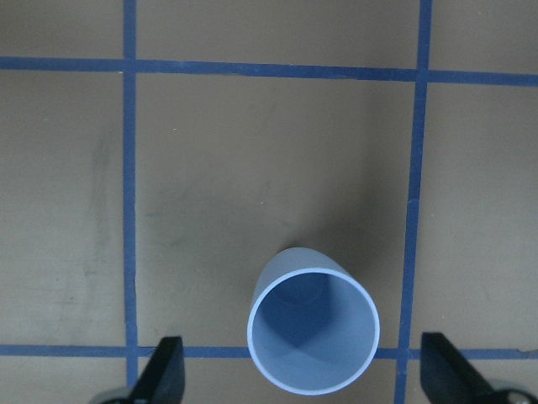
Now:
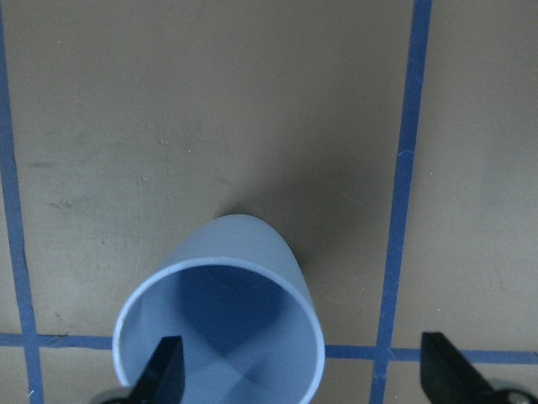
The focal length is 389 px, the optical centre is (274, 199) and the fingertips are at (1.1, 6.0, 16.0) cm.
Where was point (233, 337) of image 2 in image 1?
[301, 335]
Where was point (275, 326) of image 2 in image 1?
[333, 324]
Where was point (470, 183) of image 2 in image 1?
[459, 221]
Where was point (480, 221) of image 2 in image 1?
[468, 249]
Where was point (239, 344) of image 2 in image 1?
[307, 340]
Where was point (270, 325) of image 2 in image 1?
[330, 323]
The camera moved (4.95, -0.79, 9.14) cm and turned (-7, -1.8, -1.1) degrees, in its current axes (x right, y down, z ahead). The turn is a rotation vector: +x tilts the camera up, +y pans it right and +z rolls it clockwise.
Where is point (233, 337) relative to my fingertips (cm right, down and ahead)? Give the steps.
Same point in image 1: (301, 335)
Lens distortion: small
With the camera's turn undone = (301, 335) rotated by (7, 1.8, 1.1) degrees = (310, 284)
Parallax in x = 310 - 233 = 77 px
Pixels from centre = 310 - 274 = 36 px
Depth = (focal length × move right - pixels from centre × move ahead) / parallax = (389 × 4.95 - 36 × 9.14) / 77 = (1925.55 - 329.04) / 77 = 1596.51 / 77 = 20.7 cm
Right of the camera = (x - centre x) × depth / focal length = (233 - 274) × 20.7 / 389 = -2.2 cm
Down from the camera = (y - centre y) × depth / focal length = (337 - 199) × 20.7 / 389 = 7.3 cm
From the fingertips = (right, down, depth) - fingertips = (-2.2, 7.3, 20.7) - (1.1, 6.0, 16.0) = (-3.3, 1.3, 4.7) cm
Would the fingertips close on that exact spot? no
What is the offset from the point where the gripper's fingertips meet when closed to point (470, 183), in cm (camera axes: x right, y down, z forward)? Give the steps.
Same point in image 1: (459, 221)
Lens distortion: small
With the camera's turn undone = (459, 221) rotated by (7, 1.8, 1.1) degrees = (474, 177)
Parallax in y = 177 - 183 = -6 px, too small to triangulate
Estimated depth ≈ 23.3 cm
Right of the camera = (x - centre x) × depth / focal length = (470 - 274) × 23.3 / 389 = 11.7 cm
Down from the camera = (y - centre y) × depth / focal length = (183 - 199) × 23.3 / 389 = -1.0 cm
From the fingertips = (right, down, depth) - fingertips = (11.7, -1.0, 23.3) - (1.1, 6.0, 16.0) = (10.6, -7.0, 7.3) cm
Would the fingertips close on that exact spot? no
